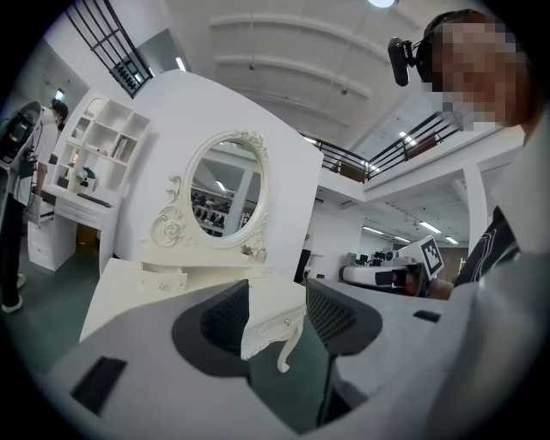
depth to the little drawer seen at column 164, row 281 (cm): 31
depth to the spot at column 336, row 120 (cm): 403
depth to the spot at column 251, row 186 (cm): 83
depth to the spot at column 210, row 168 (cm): 61
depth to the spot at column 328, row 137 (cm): 447
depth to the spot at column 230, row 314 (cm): 8
